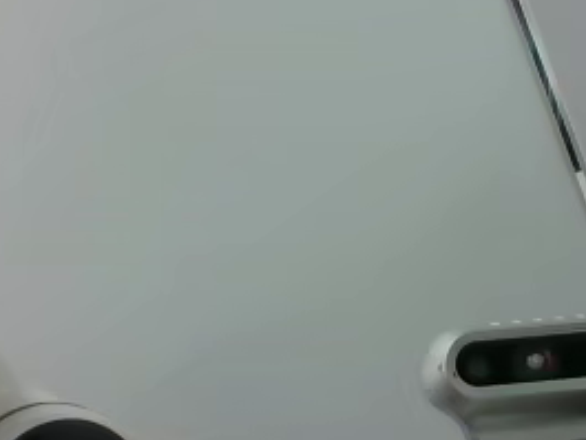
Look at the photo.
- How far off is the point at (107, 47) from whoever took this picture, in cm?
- About 83.9 centimeters.
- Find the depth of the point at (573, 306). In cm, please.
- The camera is 72.1 centimeters from the point at (573, 306).
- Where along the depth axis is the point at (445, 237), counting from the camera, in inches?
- Around 29.6 inches.
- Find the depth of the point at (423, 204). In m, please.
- Close to 0.757 meters.
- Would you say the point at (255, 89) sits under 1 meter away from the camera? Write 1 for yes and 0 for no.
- 1
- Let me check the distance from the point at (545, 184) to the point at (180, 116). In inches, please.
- Just about 8.9 inches.
